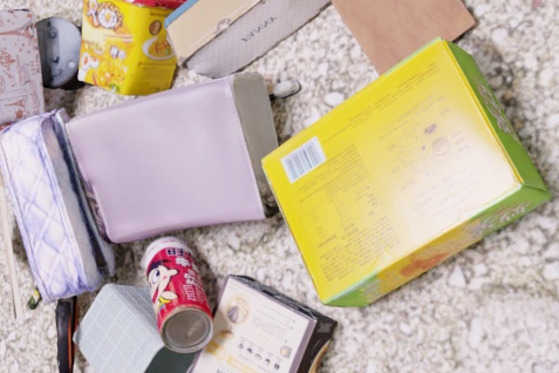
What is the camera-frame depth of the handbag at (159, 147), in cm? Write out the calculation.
Edges: (84, 184), (278, 140)
True size across the view ≈ 20.1 cm
Size in pixels = √((278 - 84)² + (184 - 140)²) = 199 px
Focal length ≈ 1080 px
Depth = focal length × true size / size in pixels = 1080 × 20.1 / 199 = 109.1 cm
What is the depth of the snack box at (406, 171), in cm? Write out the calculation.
Edges: (291, 235), (505, 113)
True size across the view ≈ 21.8 cm
Size in pixels = √((505 - 291)² + (235 - 113)²) = 246 px
Depth = focal length × true size / size in pixels = 1080 × 21.8 / 246 = 95.7 cm
